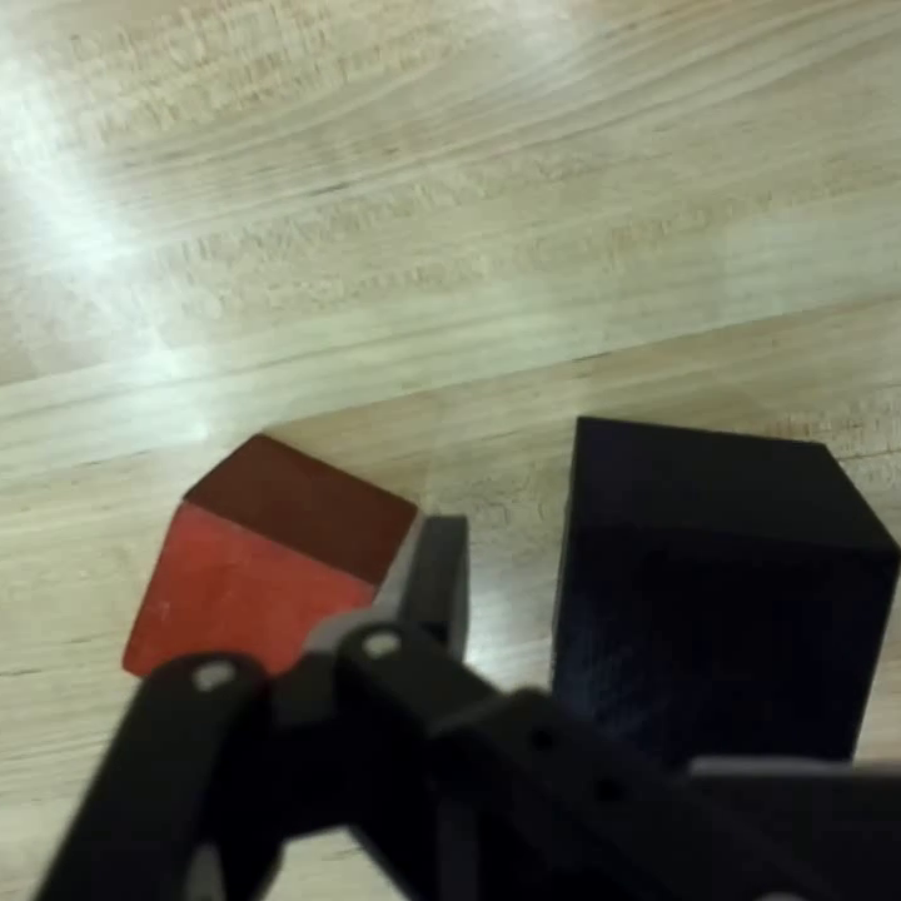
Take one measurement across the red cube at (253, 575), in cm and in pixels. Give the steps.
Actual span ≈ 4.7 cm
Edge pixels: (162, 542), (353, 611)
Apparent span = √((353 - 162)² + (611 - 542)²) = 203 px
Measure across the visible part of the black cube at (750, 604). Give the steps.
Actual span ≈ 6.6 cm
Edge pixels: (559, 583), (887, 620)
Apparent span = √((887 - 559)² + (620 - 583)²) = 330 px
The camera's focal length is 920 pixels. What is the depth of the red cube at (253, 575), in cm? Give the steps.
Distance from the camera = focal length × actual span / apparent span = 920 × 4.7 / 203 = 21.3 cm
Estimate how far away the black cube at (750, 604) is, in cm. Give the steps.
Distance from the camera = focal length × actual span / apparent span = 920 × 6.6 / 330 = 18.4 cm
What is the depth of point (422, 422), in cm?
25.0
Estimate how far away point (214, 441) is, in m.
0.257
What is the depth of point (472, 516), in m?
0.258
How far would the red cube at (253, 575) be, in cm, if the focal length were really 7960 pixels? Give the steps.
Distance from the camera = focal length × actual span / apparent span = 7960 × 4.7 / 203 = 184.3 cm
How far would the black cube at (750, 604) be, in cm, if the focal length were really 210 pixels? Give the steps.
Distance from the camera = focal length × actual span / apparent span = 210 × 6.6 / 330 = 4.2 cm
